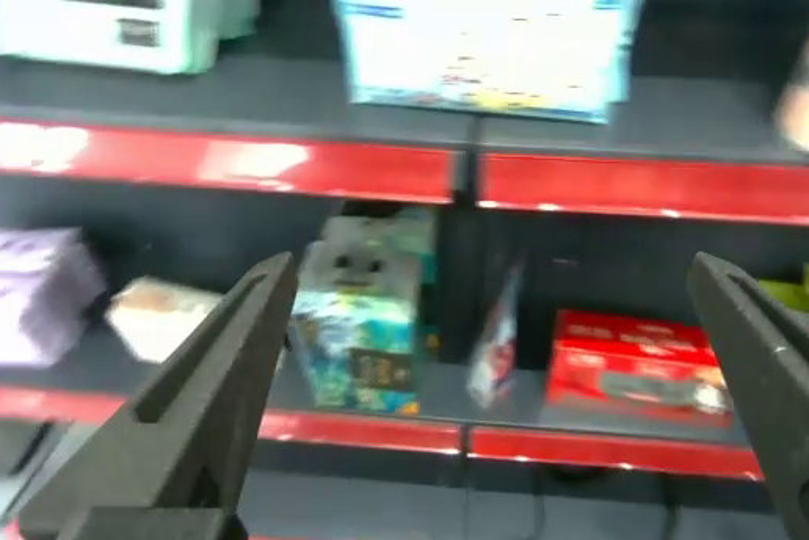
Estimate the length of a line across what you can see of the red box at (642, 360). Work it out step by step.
Physical span ~ 11.1 cm
Edge pixels: (636, 404), (648, 320)
Span in the image = sqrt((648 - 636)**2 + (404 - 320)**2) = 85 px
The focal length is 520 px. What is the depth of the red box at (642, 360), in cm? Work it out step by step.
Distance from the camera = focal length * physical span / span in the image = 520 * 11.1 / 85 = 67.9 cm
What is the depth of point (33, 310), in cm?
71.3
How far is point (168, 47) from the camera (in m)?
0.431
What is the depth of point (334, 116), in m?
0.396
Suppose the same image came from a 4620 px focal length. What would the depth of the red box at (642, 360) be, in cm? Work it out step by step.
Distance from the camera = focal length * physical span / span in the image = 4620 * 11.1 / 85 = 603.3 cm
